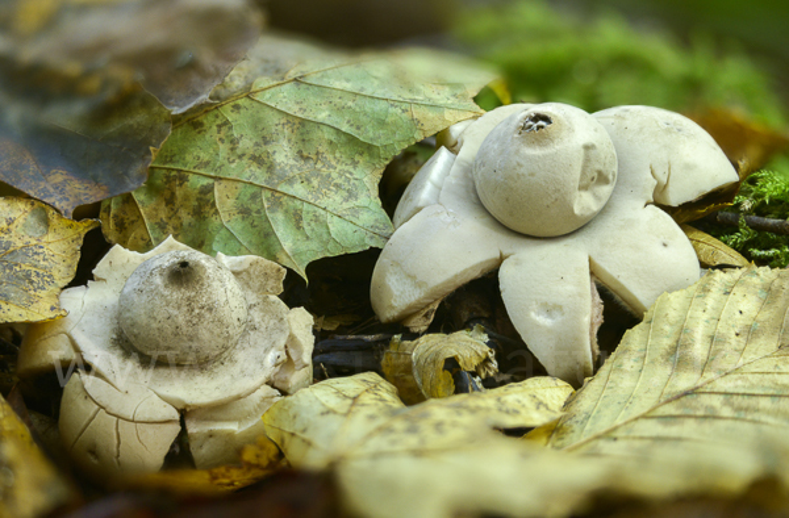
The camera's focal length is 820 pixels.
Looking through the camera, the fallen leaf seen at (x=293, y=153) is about 6.3in away.
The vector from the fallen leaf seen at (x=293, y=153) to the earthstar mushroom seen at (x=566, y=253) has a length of 2.2in.
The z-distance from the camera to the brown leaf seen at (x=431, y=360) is 5.4in.
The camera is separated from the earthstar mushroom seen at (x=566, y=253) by 5.8in.
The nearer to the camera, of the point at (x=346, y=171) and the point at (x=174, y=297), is the point at (x=174, y=297).
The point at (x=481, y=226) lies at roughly 6.0in from the camera.
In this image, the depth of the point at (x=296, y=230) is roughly 6.1in.
